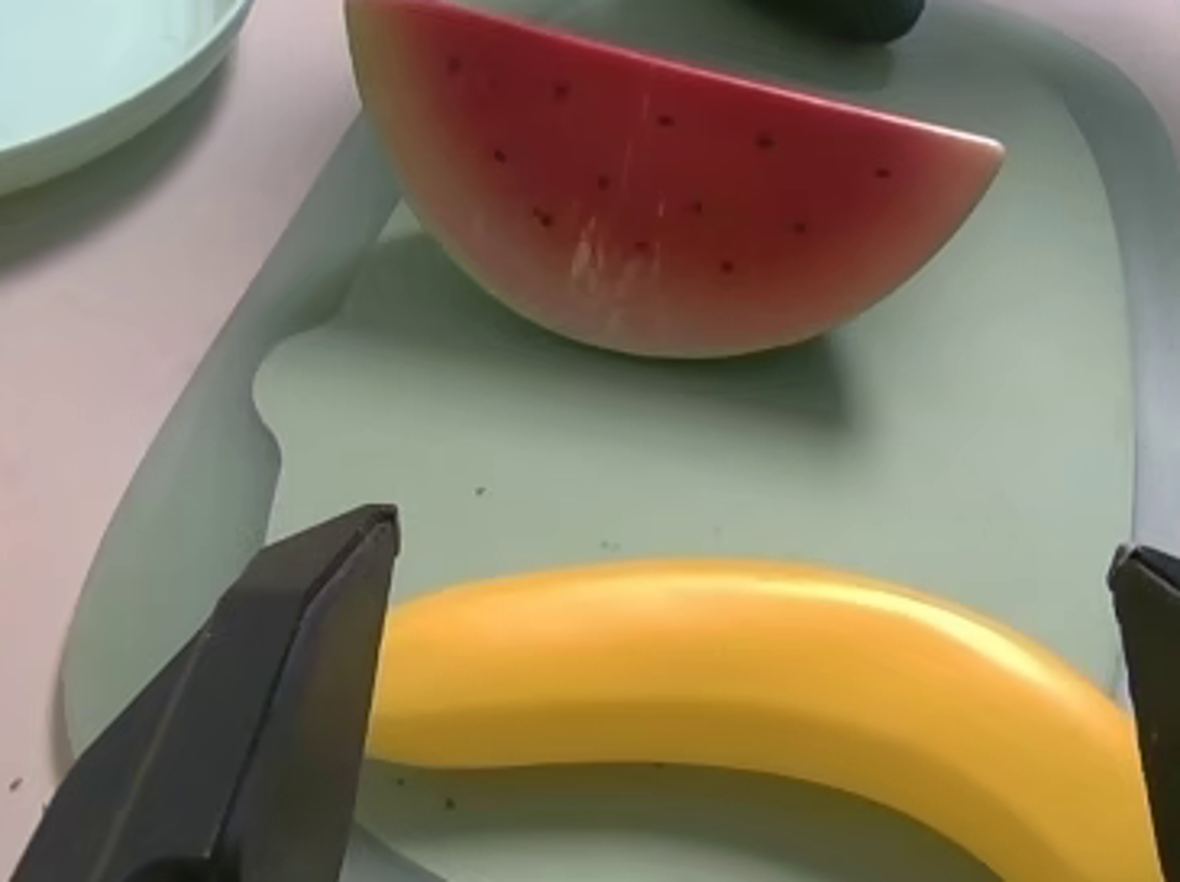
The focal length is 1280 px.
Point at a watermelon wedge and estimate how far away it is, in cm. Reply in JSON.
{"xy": [654, 208], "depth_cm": 25.4}
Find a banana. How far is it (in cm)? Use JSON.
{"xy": [838, 680], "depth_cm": 20.3}
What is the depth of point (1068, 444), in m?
0.28
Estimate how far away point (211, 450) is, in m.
0.26
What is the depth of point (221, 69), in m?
0.34
